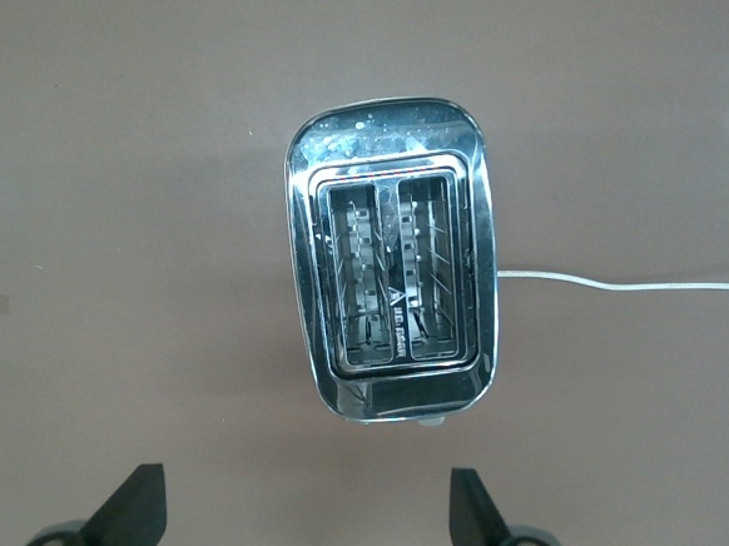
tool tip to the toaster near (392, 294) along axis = 0.215 m
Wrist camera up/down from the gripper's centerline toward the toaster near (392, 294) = Up
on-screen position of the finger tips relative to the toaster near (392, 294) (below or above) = Below
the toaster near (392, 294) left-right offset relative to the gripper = Right by 0.050 m
